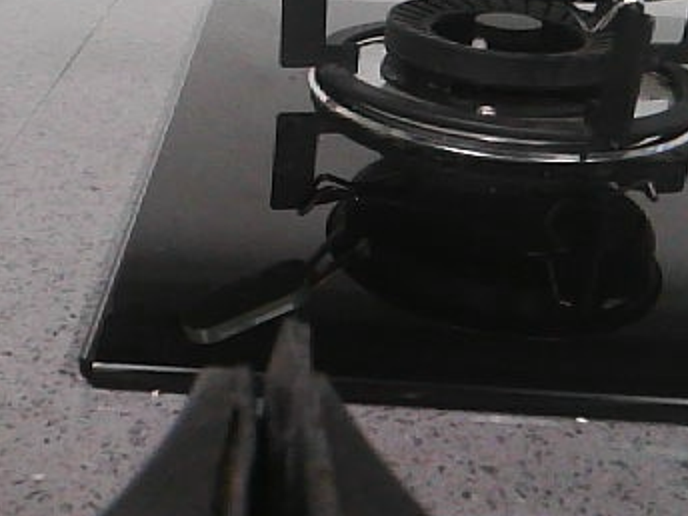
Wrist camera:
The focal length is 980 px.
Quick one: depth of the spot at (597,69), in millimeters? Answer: 402 mm or so.
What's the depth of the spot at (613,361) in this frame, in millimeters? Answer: Somewhere near 273 mm.
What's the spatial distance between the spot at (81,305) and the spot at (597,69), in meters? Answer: Straight line: 0.23 m.
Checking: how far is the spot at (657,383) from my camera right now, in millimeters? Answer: I'd estimate 267 mm.
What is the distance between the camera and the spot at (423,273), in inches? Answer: 12 in from the camera.
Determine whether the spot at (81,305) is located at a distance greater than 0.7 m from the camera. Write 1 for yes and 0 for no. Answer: 0
